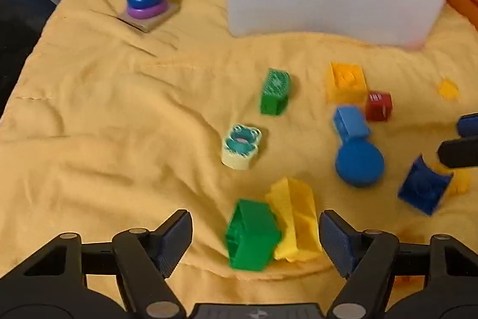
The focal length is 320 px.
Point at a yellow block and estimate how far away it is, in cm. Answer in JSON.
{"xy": [295, 218], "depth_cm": 17.6}
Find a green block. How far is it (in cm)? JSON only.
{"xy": [250, 240], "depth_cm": 16.2}
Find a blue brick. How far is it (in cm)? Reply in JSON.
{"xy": [348, 119], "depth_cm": 24.5}
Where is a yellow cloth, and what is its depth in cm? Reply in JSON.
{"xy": [94, 115], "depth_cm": 24.8}
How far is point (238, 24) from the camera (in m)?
0.318
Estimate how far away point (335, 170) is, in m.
0.231
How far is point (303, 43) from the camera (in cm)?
30.9
